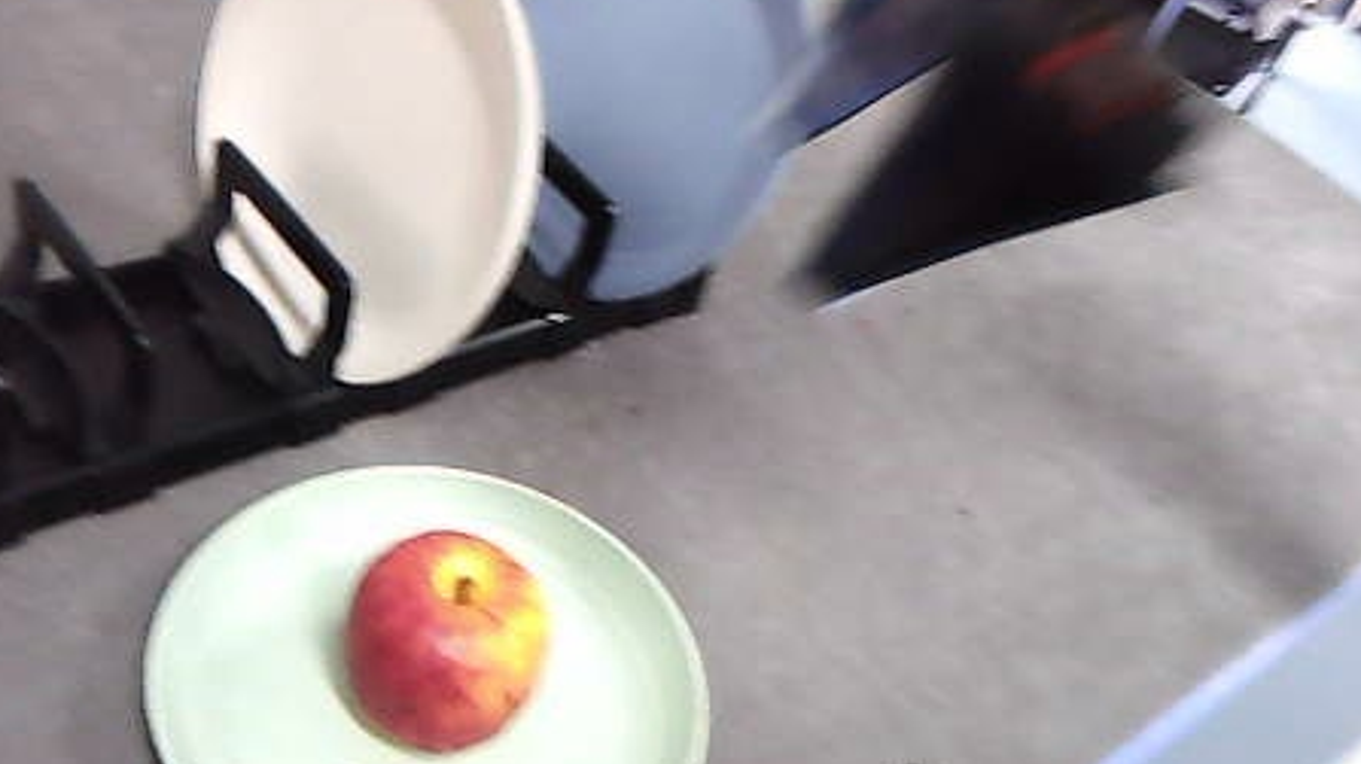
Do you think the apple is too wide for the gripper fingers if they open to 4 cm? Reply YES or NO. YES
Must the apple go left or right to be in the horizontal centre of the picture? right
